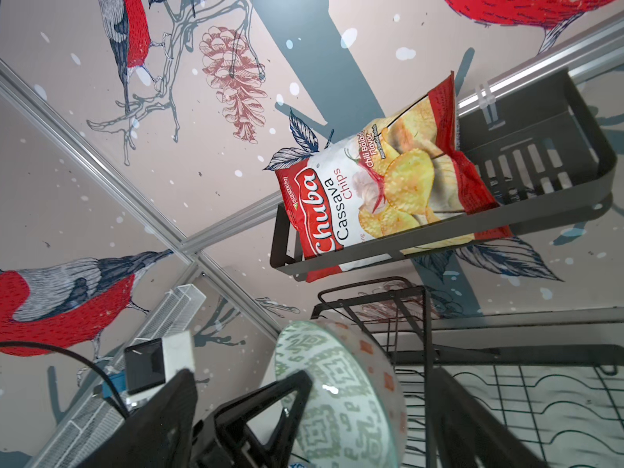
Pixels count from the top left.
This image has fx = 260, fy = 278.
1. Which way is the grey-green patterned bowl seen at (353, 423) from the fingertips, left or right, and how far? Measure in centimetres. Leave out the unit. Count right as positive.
3.5
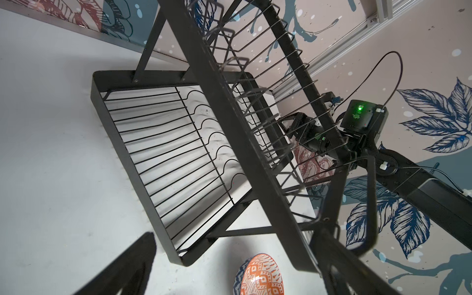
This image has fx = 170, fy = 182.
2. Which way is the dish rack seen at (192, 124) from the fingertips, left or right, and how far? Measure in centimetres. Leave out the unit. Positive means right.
-8.8
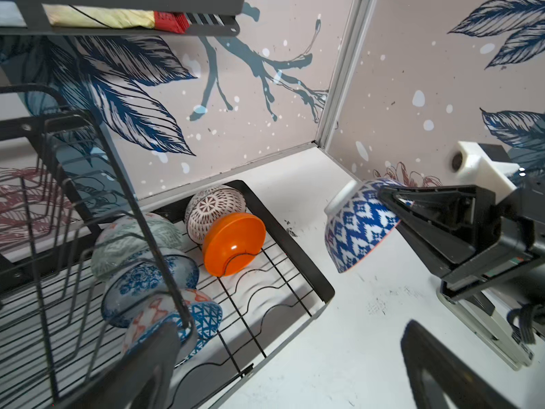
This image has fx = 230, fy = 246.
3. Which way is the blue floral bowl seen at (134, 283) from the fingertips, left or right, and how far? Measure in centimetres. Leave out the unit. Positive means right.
-22.1
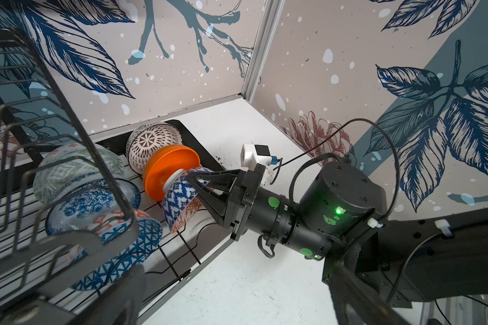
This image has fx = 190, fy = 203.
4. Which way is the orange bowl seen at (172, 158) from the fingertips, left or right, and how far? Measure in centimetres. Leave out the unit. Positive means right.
-11.3
